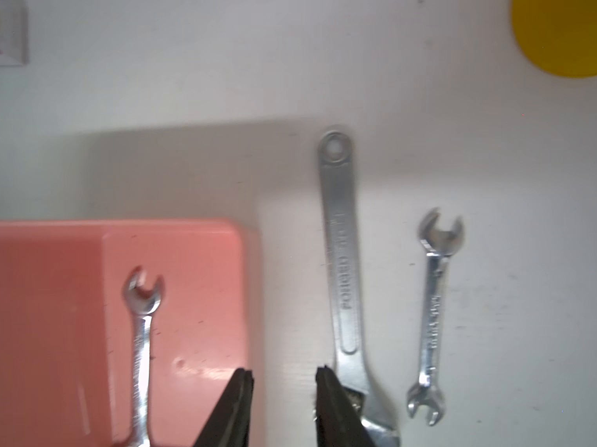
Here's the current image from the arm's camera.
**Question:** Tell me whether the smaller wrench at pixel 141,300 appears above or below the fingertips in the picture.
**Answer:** The smaller wrench at pixel 141,300 appears above the fingertips in the picture.

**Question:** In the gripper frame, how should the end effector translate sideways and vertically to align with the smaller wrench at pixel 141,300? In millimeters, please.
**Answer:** It's 118 millimeters to the left and 61 millimeters down in the gripper's frame.

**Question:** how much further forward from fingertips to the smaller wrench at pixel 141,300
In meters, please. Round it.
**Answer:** About 0.11 meters along the axis.

